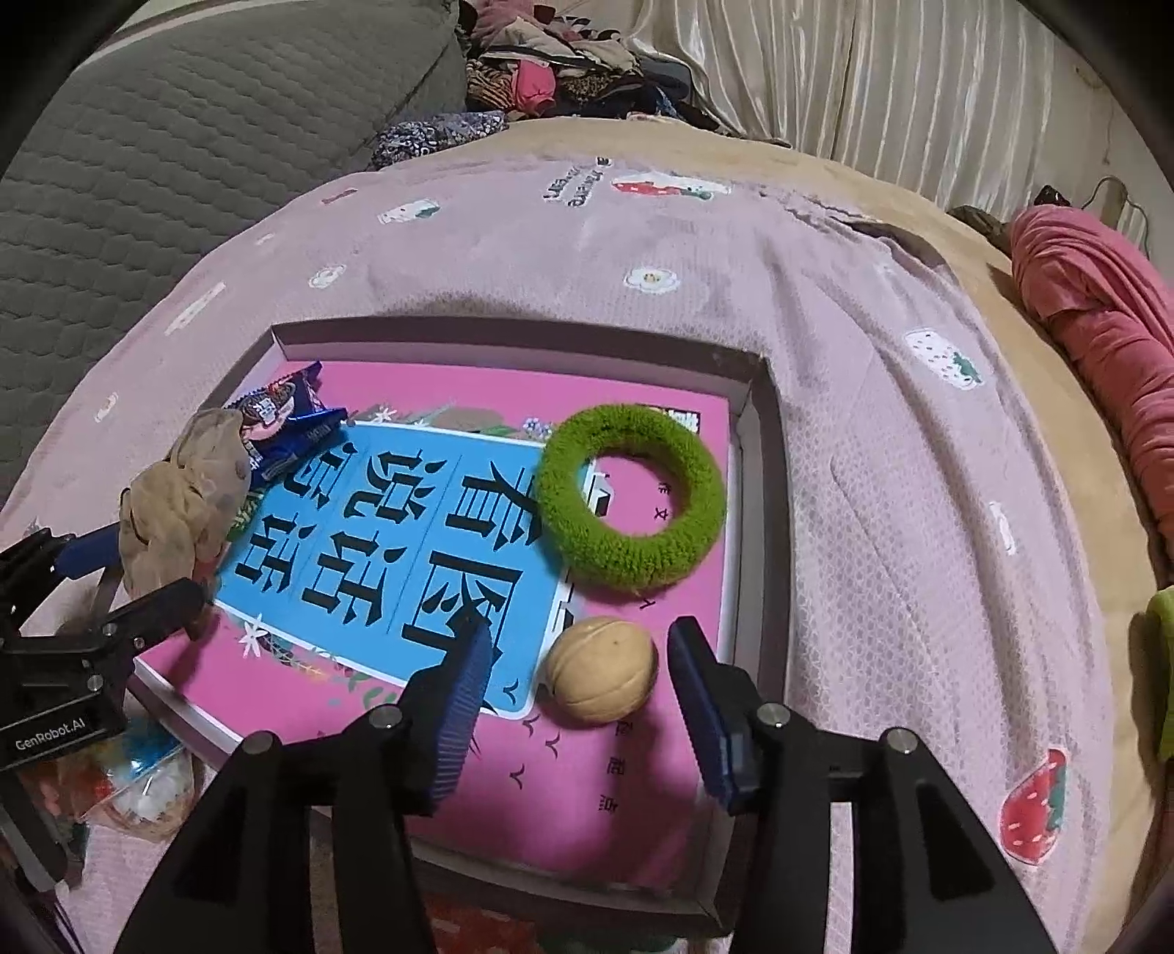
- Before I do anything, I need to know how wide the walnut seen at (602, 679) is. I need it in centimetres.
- 3.2 centimetres
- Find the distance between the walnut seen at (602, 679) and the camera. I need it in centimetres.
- 11.8 centimetres
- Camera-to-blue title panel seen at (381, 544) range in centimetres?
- 17.3 centimetres
